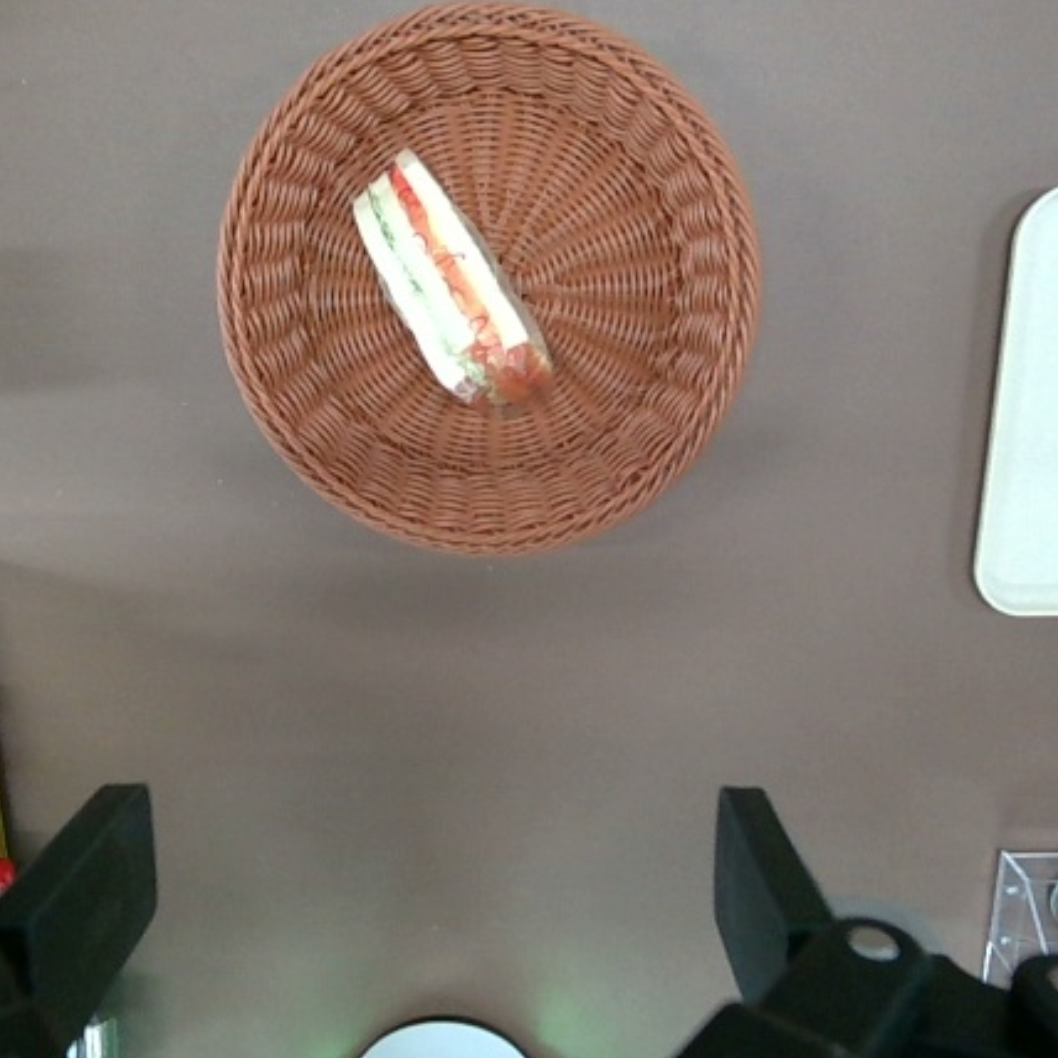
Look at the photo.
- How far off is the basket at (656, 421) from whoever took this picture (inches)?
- Approximately 21.9 inches
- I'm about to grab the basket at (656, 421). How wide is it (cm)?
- Approximately 29.1 centimetres
